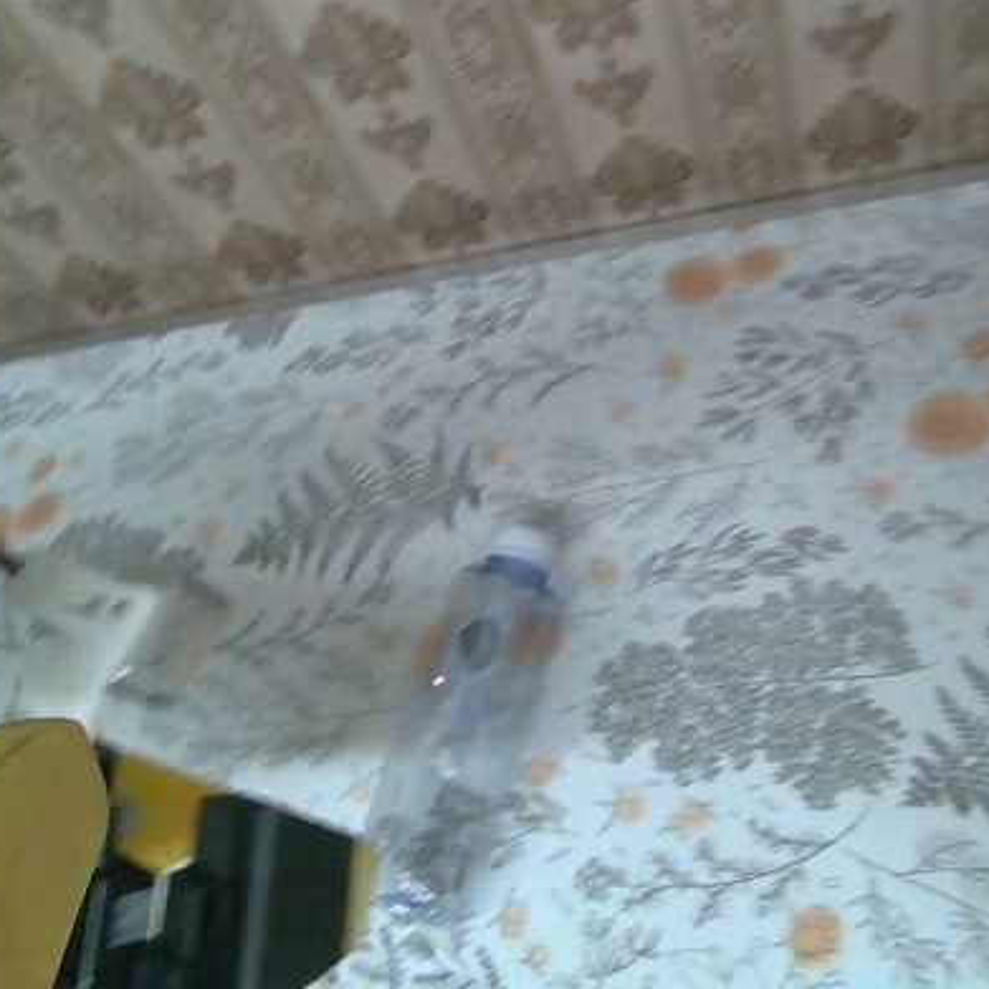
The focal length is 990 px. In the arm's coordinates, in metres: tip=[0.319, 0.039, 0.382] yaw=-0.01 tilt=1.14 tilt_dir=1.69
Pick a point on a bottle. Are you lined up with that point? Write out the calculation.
Bottle: at (459, 724)
Spot straight below the gripper: below the picture
Offset right in the picture ≈ -0.163 m
Offset up in the picture ≈ 0.143 m
Picture right, in the arm's axes = (cos(yaw), sin(yaw)) = (cos(-0.01), sin(-0.01)) = (1.000, -0.010)
Picture up, in the arm's axes = (-sin(yaw), cos(yaw)) = (0.010, 1.000)
Move = offset right × picture right + offset up × picture up = -0.163 × (1.000, -0.010) + 0.143 × (0.010, 1.000) = (-0.162, 0.145) m
Target = tip + move = (0.319, 0.039) + (-0.162, 0.145) = (0.157, 0.184) m
Length of the move = √((-0.162)² + 0.145²) = 0.217 m
Lined up (within 0.02 m)? 0.217 ≥ 0.02, so no
